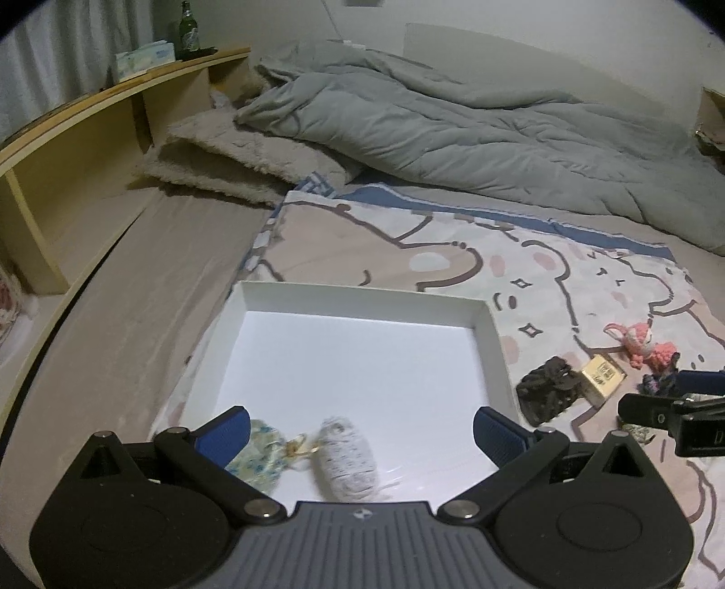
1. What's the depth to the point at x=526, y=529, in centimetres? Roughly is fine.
5
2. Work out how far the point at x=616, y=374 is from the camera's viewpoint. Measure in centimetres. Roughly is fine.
35
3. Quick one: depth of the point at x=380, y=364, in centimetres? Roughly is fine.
39
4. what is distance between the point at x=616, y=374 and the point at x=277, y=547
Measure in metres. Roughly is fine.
0.47
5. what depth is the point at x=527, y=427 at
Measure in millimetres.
339
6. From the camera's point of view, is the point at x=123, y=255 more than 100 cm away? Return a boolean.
False
